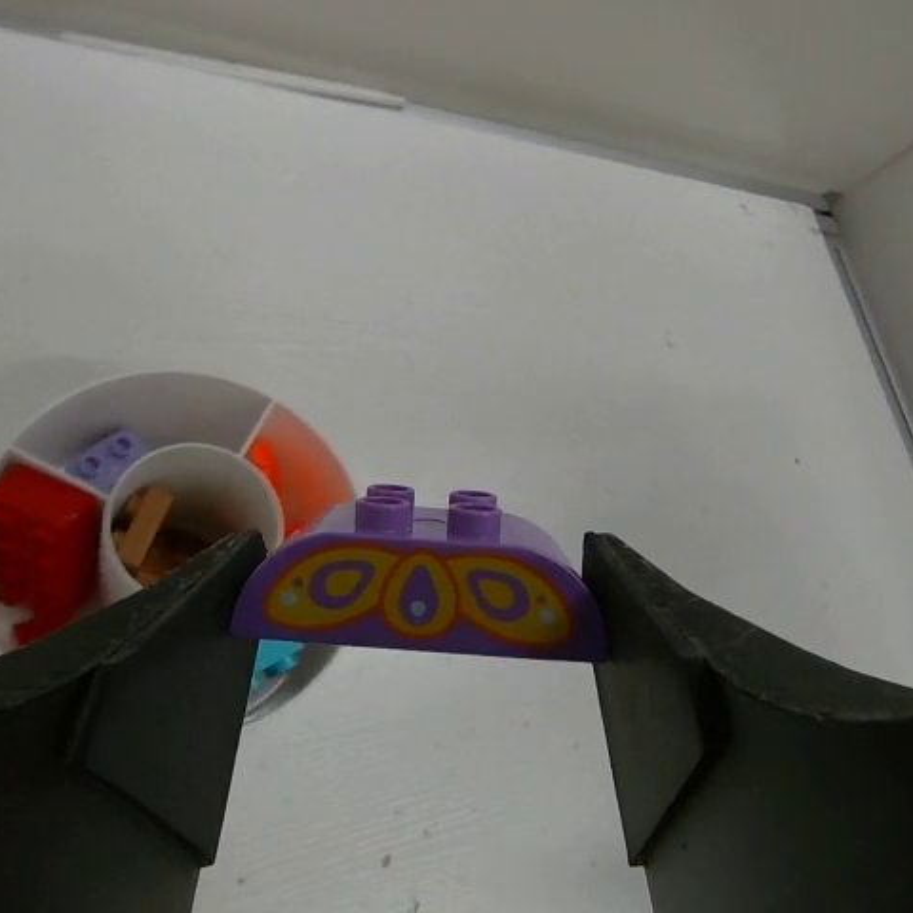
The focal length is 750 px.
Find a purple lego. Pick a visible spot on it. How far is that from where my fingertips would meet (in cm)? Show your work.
Where the fingertips would meet: at (421, 548), depth ≈ 14.9 cm
Purple lego: at (99, 465), depth ≈ 29.3 cm
Forward = object depth − fingertip depth = 29.3 − 14.9 = 14.4 cm
Right of the fingertips ≈ -13.3 cm
Down from the fingertips ≈ -1.7 cm
Total distance = √(forward² + right² + down²) = √(14.4² + (-13.3)² + (-1.7)²) = 19.7 cm
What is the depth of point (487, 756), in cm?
40.9
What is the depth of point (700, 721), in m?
0.079
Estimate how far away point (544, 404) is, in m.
0.515
